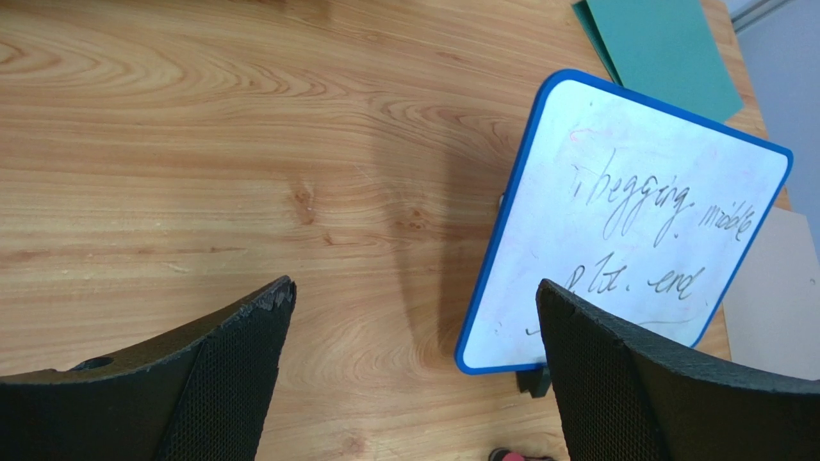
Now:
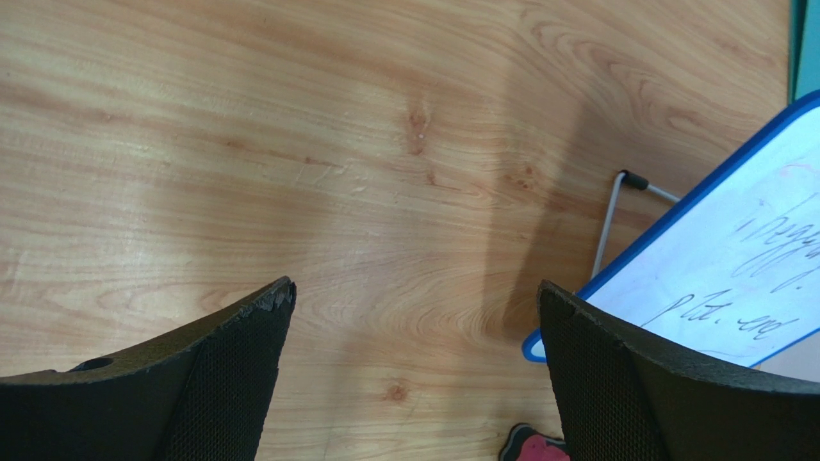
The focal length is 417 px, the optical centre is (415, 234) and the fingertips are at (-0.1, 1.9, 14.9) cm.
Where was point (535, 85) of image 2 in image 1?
[398, 147]
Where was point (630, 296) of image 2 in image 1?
[523, 279]
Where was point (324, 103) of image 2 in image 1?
[217, 203]
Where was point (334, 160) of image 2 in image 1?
[236, 244]
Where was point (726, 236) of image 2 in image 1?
[568, 203]
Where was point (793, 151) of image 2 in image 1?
[566, 120]
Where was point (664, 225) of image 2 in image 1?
[506, 206]
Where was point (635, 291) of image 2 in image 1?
[524, 273]
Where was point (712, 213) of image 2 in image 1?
[540, 185]
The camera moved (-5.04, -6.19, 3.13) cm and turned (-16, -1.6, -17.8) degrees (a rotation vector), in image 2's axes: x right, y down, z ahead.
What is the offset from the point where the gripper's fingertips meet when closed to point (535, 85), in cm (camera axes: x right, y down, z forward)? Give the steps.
Match in image 1: (398, 147)
Lens distortion: small
With the camera's turn undone = (398, 147) rotated by (16, 1.6, 17.8) degrees = (458, 17)
Shift in x = 458 - 535 = -77 px
Pixels from centre = 458 - 415 = 43 px
Depth = (focal length * move right - pixels from centre * move ahead) / shift = (417 * (-5.04) - 43 * 3.13) / (-77) = (-2101.68 - 134.59) / (-77) = -2236.27 / (-77) = 29.0 cm
Right of the camera = (x - centre x) * depth / focal length = (535 - 415) * 29.0 / 417 = 8.3 cm
Down from the camera = (y - centre y) * depth / focal length = (85 - 234) * 29.0 / 417 = -10.4 cm
Offset = (right, down, depth) - fingertips = (8.3, -10.4, 29.0) - (-0.1, 1.9, 14.9) = (8.4, -12.3, 14.1) cm
Between the fingers? no
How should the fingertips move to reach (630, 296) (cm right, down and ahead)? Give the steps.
Match in image 1: (523, 279)
Lens distortion: small
With the camera's turn undone = (523, 279) rotated by (16, 1.6, 17.8) degrees = (534, 197)
Shift in y = 197 - 296 = -99 px
Pixels from centre = 197 - 234 = -37 px
Depth = (focal length * move down - pixels from centre * move ahead) / shift = (417 * (-6.19) - (-37) * 3.13) / (-99) = (-2581.23 - (-115.81)) / (-99) = -2465.42 / (-99) = 24.9 cm
Right of the camera = (x - centre x) * depth / focal length = (630 - 415) * 24.9 / 417 = 12.8 cm
Down from the camera = (y - centre y) * depth / focal length = (296 - 234) * 24.9 / 417 = 3.7 cm
Offset = (right, down, depth) - fingertips = (12.8, 3.7, 24.9) - (-0.1, 1.9, 14.9) = (12.9, 1.8, 10.0) cm
Between the fingers? no
